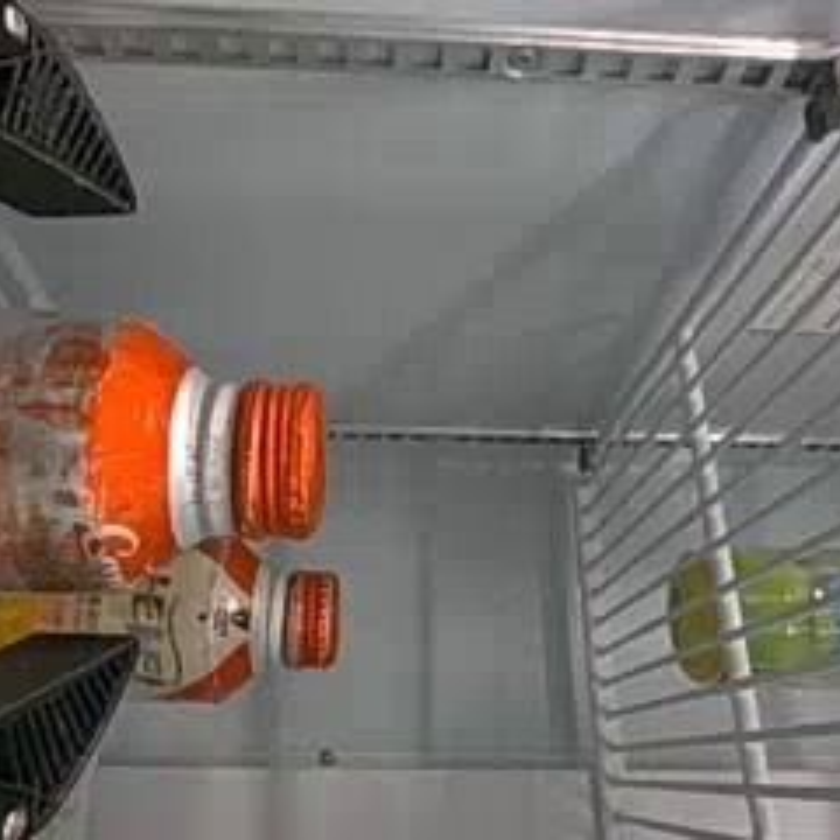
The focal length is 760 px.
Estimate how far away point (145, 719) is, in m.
0.426
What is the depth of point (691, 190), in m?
0.275
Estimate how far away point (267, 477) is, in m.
0.167
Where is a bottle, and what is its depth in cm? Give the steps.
Location: (15, 453)
Edges: (44, 591), (51, 318)
Apparent span = √((51 − 44)² + (591 − 318)²) = 273 px
True span ≈ 5.9 cm
Depth = focal length × true span ÷ apparent span = 760 × 5.9 ÷ 273 = 16.4 cm
